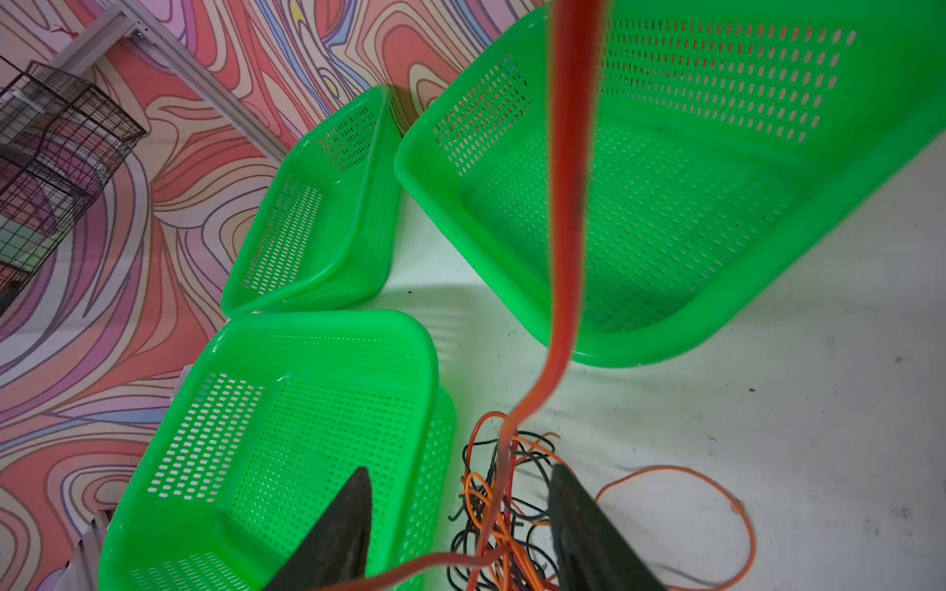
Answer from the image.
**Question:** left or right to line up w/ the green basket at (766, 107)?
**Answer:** Right.

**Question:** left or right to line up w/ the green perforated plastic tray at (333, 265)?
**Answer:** Left.

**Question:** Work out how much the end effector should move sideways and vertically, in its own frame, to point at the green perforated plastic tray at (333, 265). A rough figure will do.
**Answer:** Left by 13 centimeters and down by 5 centimeters.

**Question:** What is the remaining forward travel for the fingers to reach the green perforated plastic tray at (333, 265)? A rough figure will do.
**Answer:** 27 centimeters.

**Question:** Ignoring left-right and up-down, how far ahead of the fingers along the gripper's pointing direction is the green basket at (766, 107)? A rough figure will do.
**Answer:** 22 centimeters.

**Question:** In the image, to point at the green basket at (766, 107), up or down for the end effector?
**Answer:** Up.

